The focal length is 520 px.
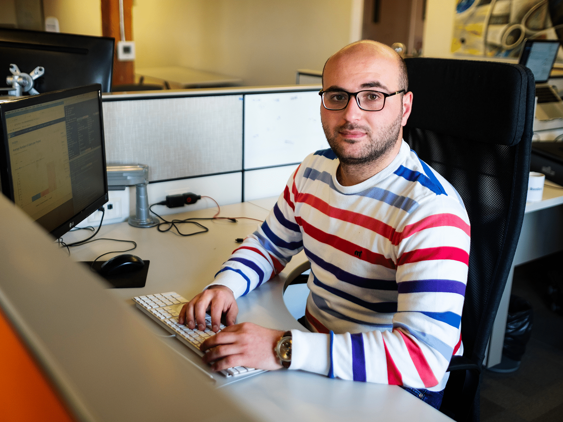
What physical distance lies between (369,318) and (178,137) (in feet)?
3.40

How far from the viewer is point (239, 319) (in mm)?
1087

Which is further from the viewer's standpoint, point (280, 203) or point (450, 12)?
point (450, 12)

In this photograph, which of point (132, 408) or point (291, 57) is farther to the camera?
point (291, 57)

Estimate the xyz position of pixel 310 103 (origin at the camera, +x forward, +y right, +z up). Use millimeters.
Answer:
(2121, 118, 442)

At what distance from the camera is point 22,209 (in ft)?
3.36

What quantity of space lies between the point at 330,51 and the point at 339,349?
3.44m

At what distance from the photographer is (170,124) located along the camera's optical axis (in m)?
1.79

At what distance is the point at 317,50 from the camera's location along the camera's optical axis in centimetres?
409

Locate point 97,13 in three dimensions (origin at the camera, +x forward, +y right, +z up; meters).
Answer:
(6.40, -2.29, 2.45)

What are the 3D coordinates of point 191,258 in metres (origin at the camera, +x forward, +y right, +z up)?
(1.44, -0.25, -0.13)

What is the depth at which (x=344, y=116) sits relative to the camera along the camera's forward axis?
109 cm

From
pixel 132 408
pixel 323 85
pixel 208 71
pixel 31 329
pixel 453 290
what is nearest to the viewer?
pixel 132 408

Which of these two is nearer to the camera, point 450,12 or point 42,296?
point 42,296

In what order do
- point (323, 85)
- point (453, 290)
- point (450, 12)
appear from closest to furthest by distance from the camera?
point (453, 290)
point (323, 85)
point (450, 12)

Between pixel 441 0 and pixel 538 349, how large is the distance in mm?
2857

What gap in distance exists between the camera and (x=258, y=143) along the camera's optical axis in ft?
6.63

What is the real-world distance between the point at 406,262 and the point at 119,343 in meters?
0.74

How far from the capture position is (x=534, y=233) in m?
2.73

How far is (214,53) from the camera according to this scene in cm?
537

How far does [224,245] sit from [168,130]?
0.50 meters

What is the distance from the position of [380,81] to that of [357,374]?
23.0 inches

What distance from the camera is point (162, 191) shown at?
1.83 meters
